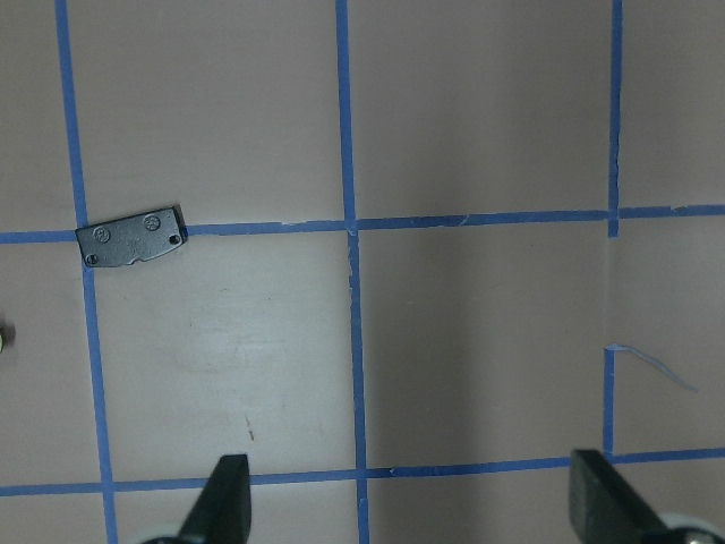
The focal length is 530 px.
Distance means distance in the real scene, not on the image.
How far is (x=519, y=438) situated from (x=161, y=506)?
1.149 ft

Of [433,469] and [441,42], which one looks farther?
[433,469]

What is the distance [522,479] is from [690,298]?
237 millimetres

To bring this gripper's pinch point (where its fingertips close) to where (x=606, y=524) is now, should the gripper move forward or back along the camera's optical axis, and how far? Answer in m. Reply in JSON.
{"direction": "back", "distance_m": 0.038}

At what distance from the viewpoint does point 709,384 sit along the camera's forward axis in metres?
0.510

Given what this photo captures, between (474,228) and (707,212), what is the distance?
220 millimetres

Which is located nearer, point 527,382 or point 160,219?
point 160,219

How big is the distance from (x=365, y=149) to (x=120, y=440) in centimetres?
35.4

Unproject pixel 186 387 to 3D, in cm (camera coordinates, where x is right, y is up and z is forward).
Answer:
(-16.7, -10.5, 49.0)

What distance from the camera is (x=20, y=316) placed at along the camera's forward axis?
0.476 meters

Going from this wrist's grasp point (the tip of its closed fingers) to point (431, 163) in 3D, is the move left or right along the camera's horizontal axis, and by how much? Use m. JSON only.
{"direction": "right", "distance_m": 0.047}

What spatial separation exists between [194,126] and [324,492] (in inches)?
14.22

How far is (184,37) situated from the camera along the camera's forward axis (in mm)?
453

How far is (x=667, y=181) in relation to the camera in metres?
0.485

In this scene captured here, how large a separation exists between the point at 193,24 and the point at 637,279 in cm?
46.2

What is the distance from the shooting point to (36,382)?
1.587ft

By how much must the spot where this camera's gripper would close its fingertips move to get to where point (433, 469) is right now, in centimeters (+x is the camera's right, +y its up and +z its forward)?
(5.3, -13.2, 34.9)

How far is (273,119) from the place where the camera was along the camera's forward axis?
464mm

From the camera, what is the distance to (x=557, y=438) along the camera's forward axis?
0.510 meters

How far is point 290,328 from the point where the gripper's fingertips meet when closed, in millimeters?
337

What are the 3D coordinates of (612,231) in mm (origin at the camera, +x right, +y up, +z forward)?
(229, 39, 488)

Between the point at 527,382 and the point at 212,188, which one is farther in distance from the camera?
the point at 527,382

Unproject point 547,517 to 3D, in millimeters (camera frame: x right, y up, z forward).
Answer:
(180, -241, 520)

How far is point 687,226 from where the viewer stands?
490mm

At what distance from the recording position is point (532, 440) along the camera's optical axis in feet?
1.671
